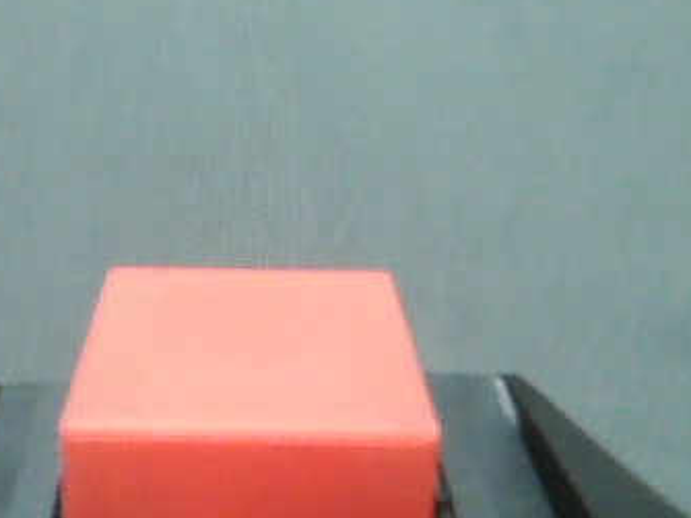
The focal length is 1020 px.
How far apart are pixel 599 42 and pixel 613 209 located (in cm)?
13.4

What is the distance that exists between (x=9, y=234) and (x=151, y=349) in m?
0.329

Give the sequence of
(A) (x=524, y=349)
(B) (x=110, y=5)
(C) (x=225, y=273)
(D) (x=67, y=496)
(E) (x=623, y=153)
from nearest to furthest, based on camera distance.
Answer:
1. (D) (x=67, y=496)
2. (C) (x=225, y=273)
3. (A) (x=524, y=349)
4. (E) (x=623, y=153)
5. (B) (x=110, y=5)

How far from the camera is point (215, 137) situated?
463 millimetres

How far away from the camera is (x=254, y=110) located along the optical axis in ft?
1.574

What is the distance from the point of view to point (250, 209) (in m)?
0.431

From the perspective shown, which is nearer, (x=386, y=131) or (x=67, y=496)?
(x=67, y=496)

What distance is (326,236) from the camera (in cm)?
42.4

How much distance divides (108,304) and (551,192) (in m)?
0.373

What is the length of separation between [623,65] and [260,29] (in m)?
0.187

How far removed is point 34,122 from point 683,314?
0.288 meters

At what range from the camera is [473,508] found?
9.3cm

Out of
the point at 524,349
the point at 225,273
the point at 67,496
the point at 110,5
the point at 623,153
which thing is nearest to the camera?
the point at 67,496

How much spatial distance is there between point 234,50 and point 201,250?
0.147 metres

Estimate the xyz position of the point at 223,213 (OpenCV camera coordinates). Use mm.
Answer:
(-51, -19, 427)

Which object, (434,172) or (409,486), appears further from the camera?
(434,172)

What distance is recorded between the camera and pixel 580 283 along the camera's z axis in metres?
0.422

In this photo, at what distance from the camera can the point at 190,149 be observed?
456 millimetres

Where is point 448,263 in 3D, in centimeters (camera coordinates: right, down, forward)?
(4.1, 0.1, 42.2)

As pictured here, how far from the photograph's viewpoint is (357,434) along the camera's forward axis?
0.294 ft

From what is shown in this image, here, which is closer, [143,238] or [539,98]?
[143,238]

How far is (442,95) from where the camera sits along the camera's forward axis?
504 mm

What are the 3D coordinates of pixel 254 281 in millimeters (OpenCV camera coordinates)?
(-10, 3, 115)
